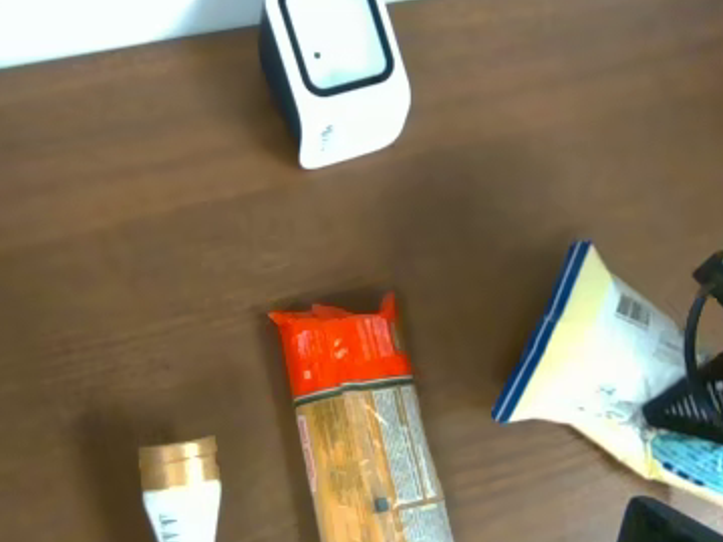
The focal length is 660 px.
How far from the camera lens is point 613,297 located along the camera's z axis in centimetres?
49.6

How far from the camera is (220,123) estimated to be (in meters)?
0.519

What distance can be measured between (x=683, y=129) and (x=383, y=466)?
1.421ft

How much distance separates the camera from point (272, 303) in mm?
479

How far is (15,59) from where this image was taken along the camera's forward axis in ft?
1.613

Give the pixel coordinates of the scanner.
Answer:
(335, 61)

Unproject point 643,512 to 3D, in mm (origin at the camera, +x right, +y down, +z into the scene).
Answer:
(38, 33, 90)

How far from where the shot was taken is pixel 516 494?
47.4 centimetres

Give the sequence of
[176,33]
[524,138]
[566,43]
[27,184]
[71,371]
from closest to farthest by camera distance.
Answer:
[71,371], [27,184], [176,33], [524,138], [566,43]

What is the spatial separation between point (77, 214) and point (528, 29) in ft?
1.425

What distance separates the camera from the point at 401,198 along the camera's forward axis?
0.535 metres

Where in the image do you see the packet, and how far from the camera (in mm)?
[597, 355], 482 mm

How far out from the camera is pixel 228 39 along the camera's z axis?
0.548 m

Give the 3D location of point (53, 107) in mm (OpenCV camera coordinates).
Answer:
(-238, -126, 490)

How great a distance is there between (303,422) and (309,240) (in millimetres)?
142

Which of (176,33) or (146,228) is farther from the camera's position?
(176,33)

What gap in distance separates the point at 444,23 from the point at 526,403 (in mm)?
346

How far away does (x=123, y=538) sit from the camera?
15.75 inches

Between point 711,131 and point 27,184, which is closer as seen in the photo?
point 27,184
